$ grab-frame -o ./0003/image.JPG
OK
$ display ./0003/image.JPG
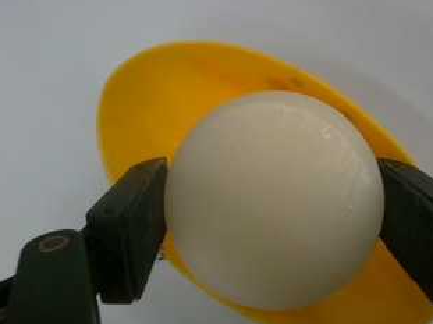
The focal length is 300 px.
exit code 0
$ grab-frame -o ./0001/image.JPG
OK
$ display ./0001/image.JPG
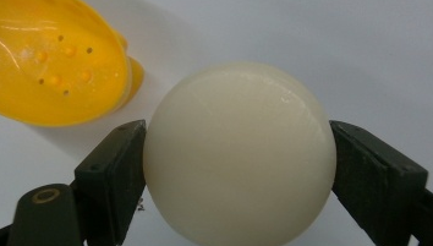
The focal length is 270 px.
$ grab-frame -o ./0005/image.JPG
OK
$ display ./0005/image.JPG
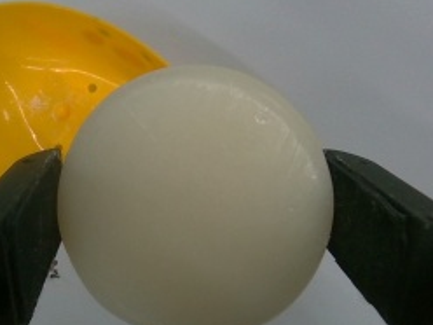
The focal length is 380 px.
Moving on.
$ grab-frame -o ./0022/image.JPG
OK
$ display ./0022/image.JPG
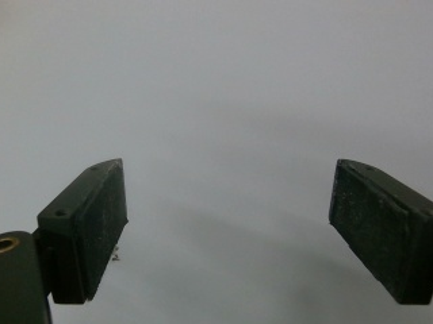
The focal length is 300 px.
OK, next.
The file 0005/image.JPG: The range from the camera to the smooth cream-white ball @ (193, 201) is 8.4 cm.
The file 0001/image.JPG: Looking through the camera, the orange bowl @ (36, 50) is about 17.7 cm away.
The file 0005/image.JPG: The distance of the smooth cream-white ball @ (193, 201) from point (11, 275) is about 3.9 cm.
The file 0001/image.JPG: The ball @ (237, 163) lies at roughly 8.4 cm from the camera.
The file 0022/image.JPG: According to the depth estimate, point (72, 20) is 22.2 cm from the camera.
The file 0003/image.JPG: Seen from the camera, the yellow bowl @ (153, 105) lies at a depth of 12.1 cm.
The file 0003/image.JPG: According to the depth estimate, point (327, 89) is 8.1 cm from the camera.
